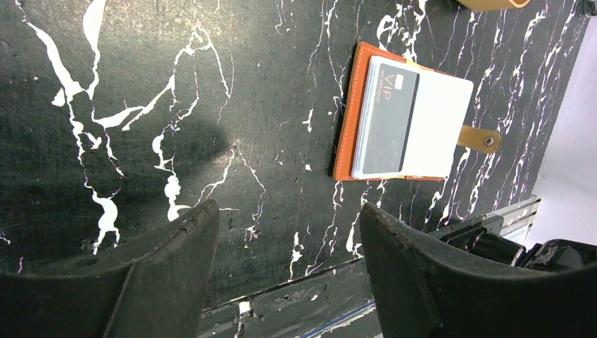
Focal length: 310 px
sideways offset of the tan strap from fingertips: right: 19.2 cm
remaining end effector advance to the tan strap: 13.6 cm
